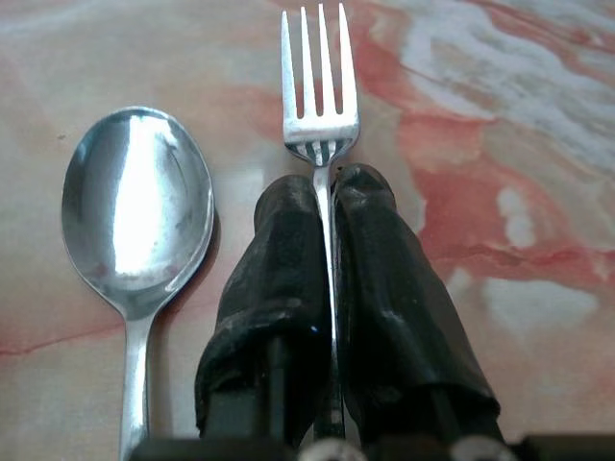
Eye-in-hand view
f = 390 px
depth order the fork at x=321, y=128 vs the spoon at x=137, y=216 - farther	fork
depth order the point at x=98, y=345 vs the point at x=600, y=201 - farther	point at x=600, y=201
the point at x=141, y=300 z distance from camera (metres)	0.099
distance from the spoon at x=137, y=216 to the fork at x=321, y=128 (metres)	0.062
